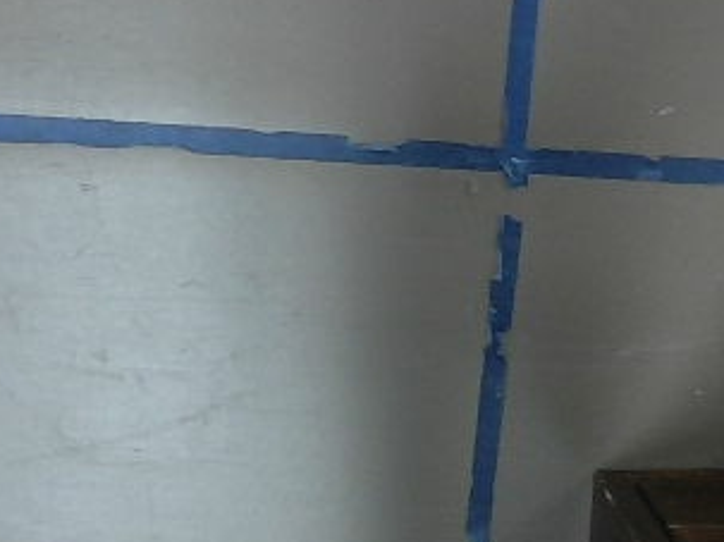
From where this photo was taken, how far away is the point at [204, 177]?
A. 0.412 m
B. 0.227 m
A.

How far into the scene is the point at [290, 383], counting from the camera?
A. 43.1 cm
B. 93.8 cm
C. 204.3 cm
A.

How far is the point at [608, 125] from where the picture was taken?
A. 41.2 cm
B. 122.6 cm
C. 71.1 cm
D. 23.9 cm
A.

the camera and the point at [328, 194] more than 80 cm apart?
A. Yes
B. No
B.

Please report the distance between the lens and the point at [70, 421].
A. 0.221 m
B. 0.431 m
B.

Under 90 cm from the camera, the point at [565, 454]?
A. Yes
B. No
A.

